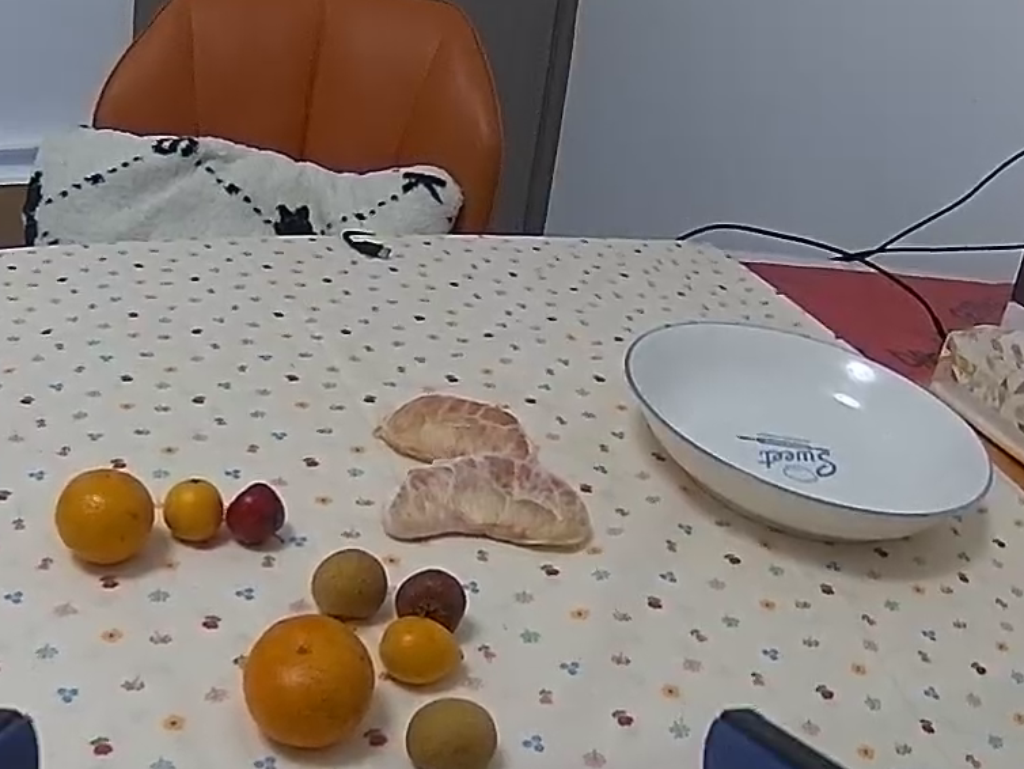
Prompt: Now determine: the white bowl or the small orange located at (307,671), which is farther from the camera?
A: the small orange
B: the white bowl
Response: B

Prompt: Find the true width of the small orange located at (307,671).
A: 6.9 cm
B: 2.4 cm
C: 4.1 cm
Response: C

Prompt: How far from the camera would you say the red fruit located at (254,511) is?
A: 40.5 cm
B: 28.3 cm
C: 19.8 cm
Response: A

